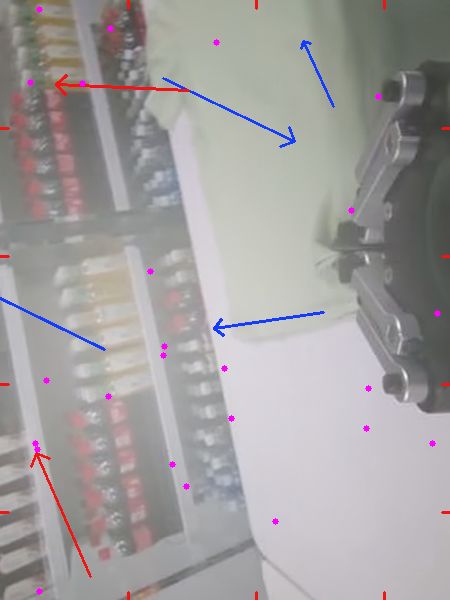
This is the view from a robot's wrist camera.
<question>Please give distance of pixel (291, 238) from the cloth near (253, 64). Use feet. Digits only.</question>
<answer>0.6</answer>
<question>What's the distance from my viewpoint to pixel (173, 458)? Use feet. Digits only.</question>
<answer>4.3</answer>
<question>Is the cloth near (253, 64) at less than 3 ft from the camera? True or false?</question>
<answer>true</answer>
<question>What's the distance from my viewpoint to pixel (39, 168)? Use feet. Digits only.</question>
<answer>4.3</answer>
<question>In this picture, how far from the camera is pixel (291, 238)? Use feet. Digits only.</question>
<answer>1.5</answer>
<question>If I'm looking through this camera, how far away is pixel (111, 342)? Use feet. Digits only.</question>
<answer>4.3</answer>
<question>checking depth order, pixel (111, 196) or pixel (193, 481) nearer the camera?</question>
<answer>pixel (111, 196)</answer>
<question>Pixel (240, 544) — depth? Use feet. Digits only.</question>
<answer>4.2</answer>
